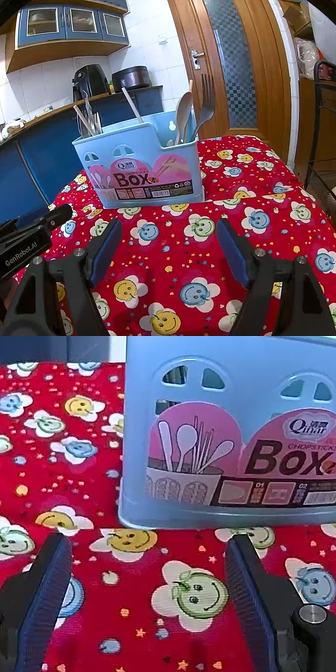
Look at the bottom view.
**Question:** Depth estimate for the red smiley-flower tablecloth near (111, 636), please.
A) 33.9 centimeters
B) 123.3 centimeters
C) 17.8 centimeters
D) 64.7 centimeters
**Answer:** C) 17.8 centimeters

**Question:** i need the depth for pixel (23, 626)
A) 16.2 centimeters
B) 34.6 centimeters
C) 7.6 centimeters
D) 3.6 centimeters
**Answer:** C) 7.6 centimeters

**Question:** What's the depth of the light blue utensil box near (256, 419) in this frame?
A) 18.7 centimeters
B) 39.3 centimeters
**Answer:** A) 18.7 centimeters

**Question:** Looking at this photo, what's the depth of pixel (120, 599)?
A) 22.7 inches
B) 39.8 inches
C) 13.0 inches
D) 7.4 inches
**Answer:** D) 7.4 inches

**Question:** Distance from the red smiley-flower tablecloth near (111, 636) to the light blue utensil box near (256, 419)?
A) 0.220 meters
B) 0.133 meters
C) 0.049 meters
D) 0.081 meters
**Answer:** B) 0.133 meters

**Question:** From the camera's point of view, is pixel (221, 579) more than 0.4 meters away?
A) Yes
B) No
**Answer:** B) No

